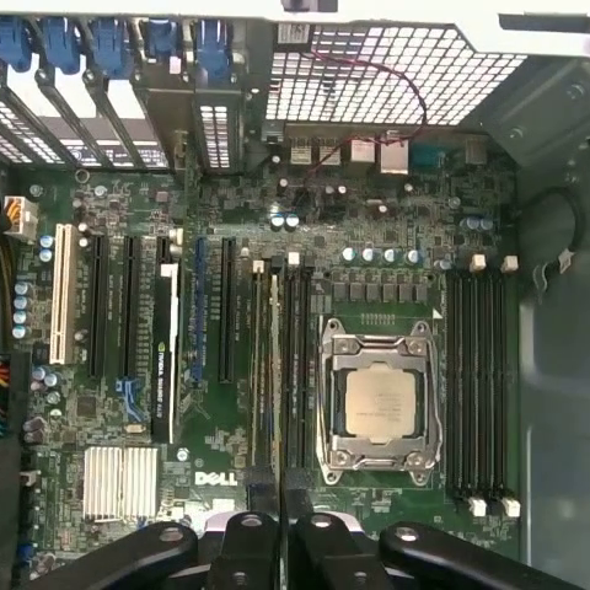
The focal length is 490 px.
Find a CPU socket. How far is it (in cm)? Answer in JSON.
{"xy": [376, 420], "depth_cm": 29.8}
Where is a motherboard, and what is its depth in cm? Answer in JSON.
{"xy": [278, 320], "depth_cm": 30.6}
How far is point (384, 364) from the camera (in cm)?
30.3
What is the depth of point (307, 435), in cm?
30.3
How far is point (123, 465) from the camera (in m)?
0.295
